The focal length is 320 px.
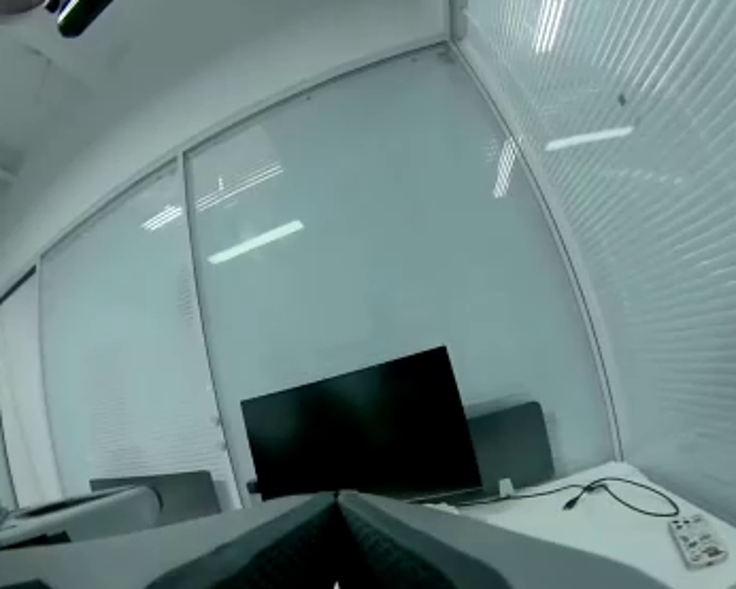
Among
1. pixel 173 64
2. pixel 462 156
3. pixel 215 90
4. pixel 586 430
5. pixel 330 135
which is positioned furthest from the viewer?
pixel 173 64

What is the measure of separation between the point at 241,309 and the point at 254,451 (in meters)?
0.51

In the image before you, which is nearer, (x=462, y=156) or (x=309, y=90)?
(x=462, y=156)

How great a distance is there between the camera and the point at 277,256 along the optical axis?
1109 mm

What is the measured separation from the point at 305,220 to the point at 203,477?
3.315 feet

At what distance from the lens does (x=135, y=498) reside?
0.15m

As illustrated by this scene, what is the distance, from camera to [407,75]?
45.72 inches

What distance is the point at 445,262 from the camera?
99.6cm

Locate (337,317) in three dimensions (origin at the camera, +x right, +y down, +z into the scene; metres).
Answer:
(-0.099, 0.074, 1.027)

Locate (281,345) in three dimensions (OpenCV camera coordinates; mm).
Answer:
(-290, 170, 1043)

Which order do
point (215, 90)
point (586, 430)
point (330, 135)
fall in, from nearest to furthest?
1. point (586, 430)
2. point (330, 135)
3. point (215, 90)

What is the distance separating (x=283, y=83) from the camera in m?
1.26

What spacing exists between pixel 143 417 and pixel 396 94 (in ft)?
5.42

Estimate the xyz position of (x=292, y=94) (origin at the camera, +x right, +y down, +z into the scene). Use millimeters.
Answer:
(-298, -845, 1232)

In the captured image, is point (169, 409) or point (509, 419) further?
point (169, 409)

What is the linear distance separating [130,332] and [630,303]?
1.76m

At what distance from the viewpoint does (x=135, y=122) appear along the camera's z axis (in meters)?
1.44

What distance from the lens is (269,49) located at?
133.6 centimetres

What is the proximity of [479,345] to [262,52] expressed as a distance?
162.0cm

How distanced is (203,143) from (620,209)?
1538mm

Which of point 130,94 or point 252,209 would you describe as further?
point 130,94

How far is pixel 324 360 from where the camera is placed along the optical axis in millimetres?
1006

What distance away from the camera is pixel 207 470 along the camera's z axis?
3.171 feet
